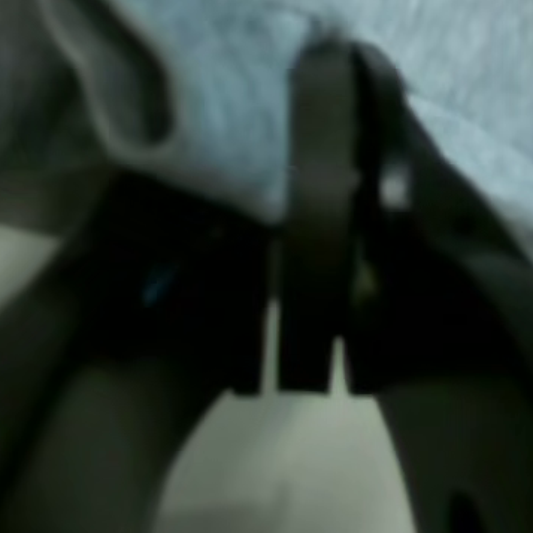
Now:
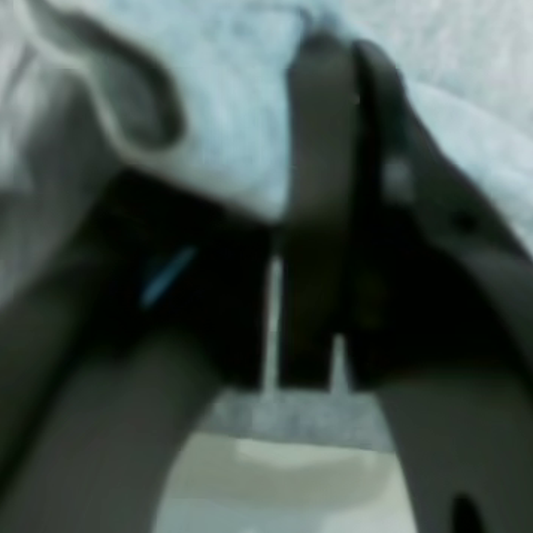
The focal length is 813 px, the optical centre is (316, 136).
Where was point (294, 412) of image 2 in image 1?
hidden
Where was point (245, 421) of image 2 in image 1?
hidden
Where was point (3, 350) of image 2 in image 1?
on the gripper
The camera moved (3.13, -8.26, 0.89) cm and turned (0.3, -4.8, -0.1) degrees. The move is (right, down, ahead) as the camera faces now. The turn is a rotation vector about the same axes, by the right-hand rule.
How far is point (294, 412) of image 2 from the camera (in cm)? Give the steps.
In image 1: hidden, so can't triangulate
Depth ≈ 18.8 cm
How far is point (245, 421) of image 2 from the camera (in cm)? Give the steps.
In image 1: hidden, so can't triangulate
Depth ≈ 18.1 cm
